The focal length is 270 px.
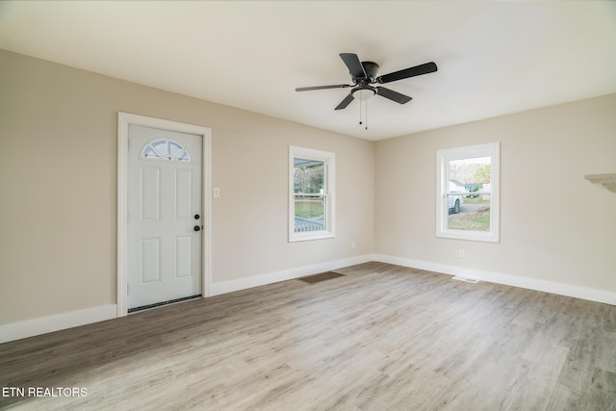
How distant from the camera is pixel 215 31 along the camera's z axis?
2.26m

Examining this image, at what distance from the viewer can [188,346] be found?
8.04 ft

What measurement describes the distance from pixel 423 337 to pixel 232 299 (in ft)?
7.80

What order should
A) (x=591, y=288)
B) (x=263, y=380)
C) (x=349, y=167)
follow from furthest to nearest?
1. (x=349, y=167)
2. (x=591, y=288)
3. (x=263, y=380)

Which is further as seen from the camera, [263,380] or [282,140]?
[282,140]

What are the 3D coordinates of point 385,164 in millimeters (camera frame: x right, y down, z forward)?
(1733, -926, 5965)

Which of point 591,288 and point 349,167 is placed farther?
point 349,167

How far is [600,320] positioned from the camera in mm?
2986

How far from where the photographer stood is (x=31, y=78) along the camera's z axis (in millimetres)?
2629

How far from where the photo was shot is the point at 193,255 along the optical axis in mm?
3693

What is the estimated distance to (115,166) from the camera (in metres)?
3.06

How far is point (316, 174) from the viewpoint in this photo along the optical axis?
5.26m

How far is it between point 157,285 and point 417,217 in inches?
184

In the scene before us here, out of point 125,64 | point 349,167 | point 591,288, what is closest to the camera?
point 125,64

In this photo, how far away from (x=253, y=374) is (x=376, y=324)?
1.43 metres

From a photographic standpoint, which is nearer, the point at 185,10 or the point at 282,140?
the point at 185,10

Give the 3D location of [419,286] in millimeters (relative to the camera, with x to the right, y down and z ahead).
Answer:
(1750, 1273, 4199)

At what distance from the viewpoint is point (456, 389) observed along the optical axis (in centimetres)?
188

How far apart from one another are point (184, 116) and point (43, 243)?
205 centimetres

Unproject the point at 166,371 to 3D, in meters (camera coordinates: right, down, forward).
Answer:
(-1.11, 1.29, 2.08)

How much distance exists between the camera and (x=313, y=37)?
2.32 m

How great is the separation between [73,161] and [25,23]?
48.4 inches

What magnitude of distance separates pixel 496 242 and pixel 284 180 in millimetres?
3677
